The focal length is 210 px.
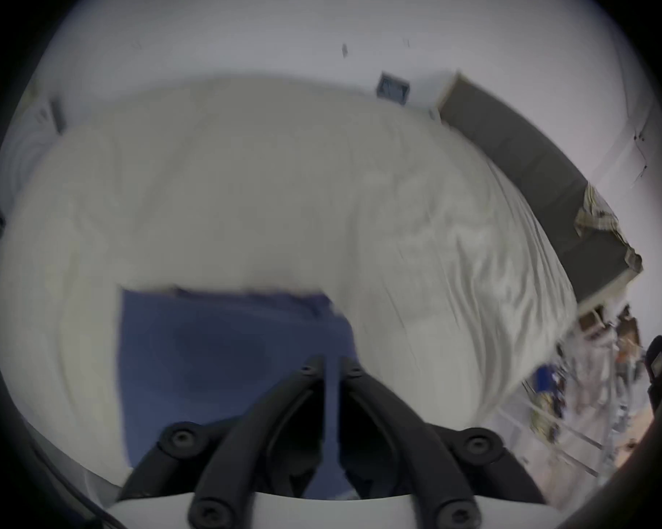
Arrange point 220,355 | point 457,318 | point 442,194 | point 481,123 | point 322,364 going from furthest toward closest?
point 481,123, point 442,194, point 457,318, point 220,355, point 322,364

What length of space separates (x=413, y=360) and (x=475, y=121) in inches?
40.98

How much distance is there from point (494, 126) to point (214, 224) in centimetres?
103.6

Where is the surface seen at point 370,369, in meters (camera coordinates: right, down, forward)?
(0.040, 0.107, 0.189)

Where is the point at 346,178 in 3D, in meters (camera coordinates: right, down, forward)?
(0.024, -0.138, 0.314)

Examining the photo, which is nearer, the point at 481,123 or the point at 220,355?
the point at 220,355

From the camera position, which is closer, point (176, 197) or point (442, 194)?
point (176, 197)

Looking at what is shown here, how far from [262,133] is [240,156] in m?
0.089

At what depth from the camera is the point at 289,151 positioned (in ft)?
1.030

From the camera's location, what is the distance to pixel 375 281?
0.240 metres

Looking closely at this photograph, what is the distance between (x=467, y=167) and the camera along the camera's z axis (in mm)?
514

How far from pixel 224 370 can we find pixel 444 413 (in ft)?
0.805

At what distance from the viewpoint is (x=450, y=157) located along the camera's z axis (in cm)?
51.3

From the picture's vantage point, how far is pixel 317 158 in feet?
1.050

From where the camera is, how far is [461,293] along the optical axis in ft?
0.881

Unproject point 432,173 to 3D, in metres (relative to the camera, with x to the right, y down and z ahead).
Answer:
(0.234, -0.211, 0.413)

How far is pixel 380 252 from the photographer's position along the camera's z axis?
0.263 metres

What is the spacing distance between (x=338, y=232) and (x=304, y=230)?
4.2cm

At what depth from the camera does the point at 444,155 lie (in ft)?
1.675

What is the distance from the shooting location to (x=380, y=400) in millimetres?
63

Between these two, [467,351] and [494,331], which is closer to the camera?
[467,351]

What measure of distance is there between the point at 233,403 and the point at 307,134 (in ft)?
1.433

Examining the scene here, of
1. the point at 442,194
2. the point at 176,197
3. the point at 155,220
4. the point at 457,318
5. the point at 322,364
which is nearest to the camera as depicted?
the point at 322,364
